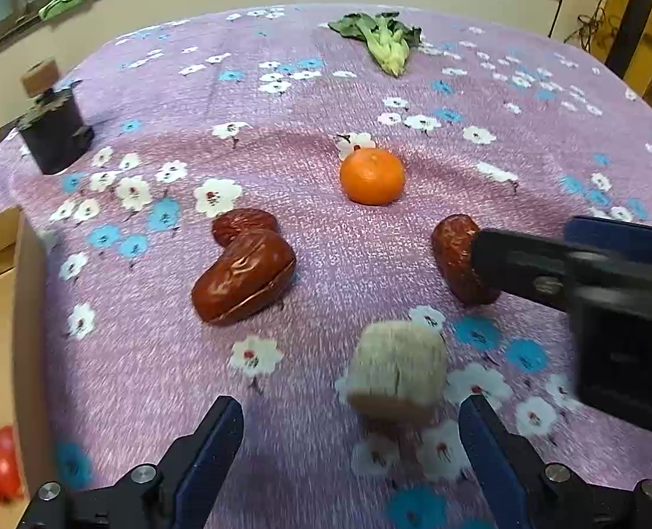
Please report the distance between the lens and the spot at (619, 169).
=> About 23.9 centimetres
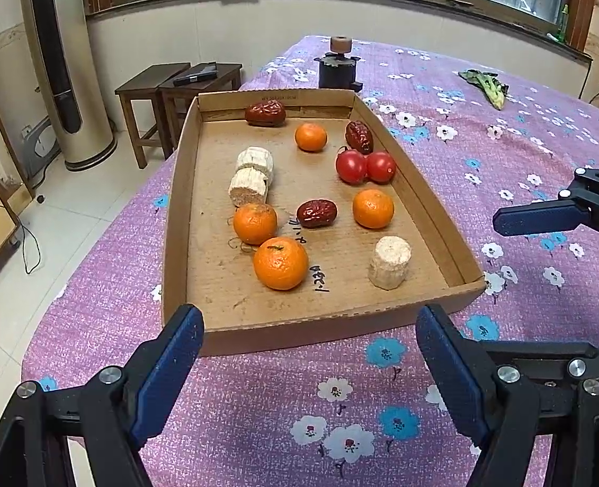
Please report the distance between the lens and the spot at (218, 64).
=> About 142.7 centimetres
